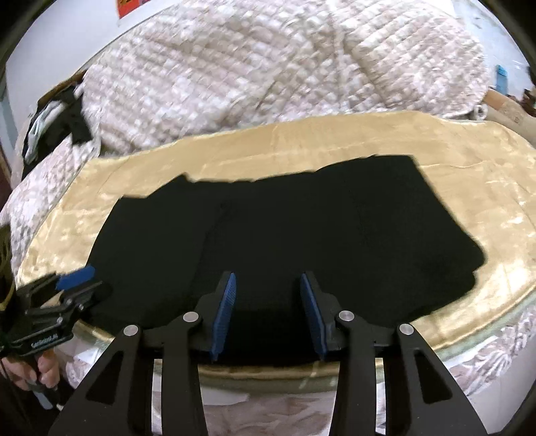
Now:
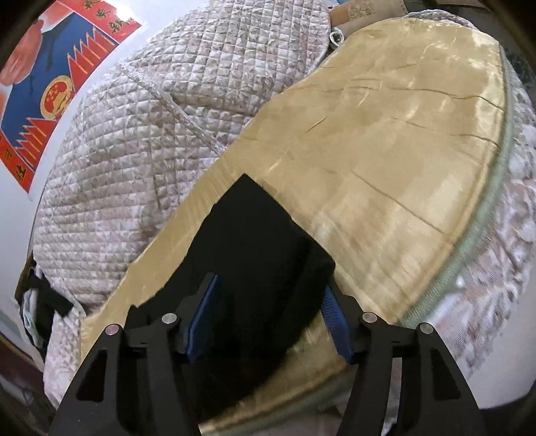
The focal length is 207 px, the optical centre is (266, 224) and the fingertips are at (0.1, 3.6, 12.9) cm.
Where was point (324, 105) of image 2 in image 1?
[464, 158]
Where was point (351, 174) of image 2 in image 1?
[483, 225]
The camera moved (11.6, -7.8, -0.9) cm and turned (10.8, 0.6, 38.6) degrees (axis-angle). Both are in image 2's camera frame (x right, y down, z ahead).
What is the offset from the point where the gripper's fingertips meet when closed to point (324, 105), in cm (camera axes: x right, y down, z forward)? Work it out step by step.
In image 1: (464, 158)
Lens distortion: too large to triangulate
Depth by eye ≈ 25.5 cm
Right of the camera ≈ 8.4 cm
Down from the camera ≈ -17.4 cm
Offset = (right, down, depth) - fingertips = (8.4, -17.4, 25.5) - (0.1, 3.6, 12.9) = (8.3, -21.0, 12.6) cm
Between the fingers? no
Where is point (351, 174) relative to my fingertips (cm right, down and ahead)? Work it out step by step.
In image 1: (483, 225)
Lens distortion: too large to triangulate
Depth by eye ≈ 14.3 cm
Right of the camera ≈ 6.4 cm
Down from the camera ≈ -3.8 cm
Offset = (right, down, depth) - fingertips = (6.4, -3.8, 14.3) - (0.1, 3.6, 12.9) = (6.3, -7.4, 1.4) cm
Between the fingers? no
